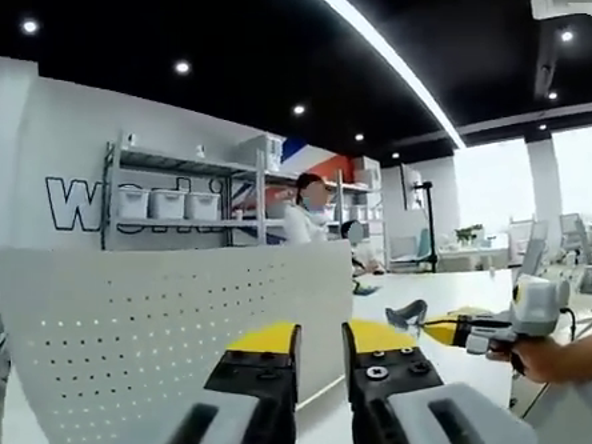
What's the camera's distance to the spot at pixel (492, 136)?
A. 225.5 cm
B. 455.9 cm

B

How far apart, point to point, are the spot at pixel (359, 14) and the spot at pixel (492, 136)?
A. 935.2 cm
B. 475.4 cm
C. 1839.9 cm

B

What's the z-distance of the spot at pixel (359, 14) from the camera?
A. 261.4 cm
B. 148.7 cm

B

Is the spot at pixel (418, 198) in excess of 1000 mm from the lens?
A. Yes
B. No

A

